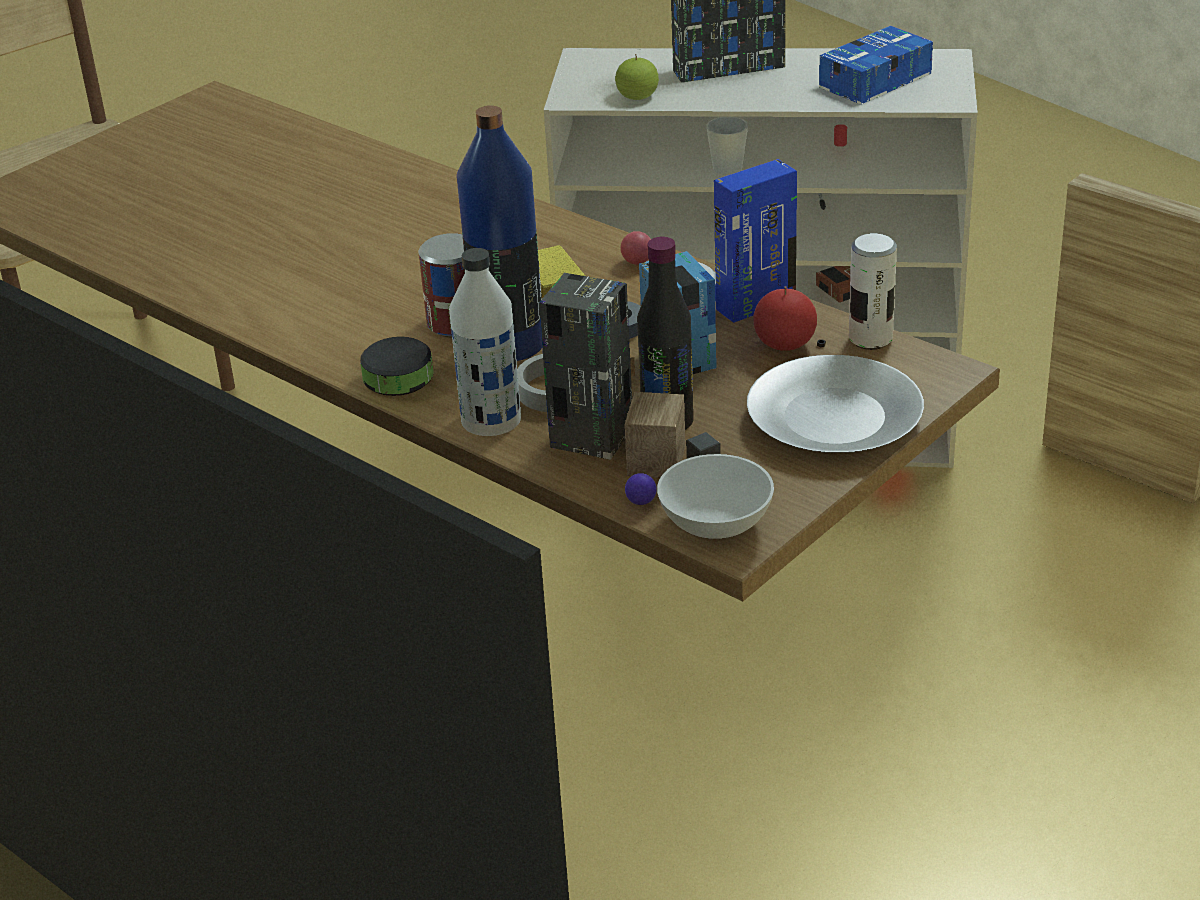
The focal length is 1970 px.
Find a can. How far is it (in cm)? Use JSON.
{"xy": [396, 366], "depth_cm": 232.4}
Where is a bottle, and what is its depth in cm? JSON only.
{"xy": [484, 350], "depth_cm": 219.1}
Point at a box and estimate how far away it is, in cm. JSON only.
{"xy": [586, 364], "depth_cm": 214.4}
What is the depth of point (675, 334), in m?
2.169
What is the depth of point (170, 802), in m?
2.459
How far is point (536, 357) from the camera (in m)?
2.346
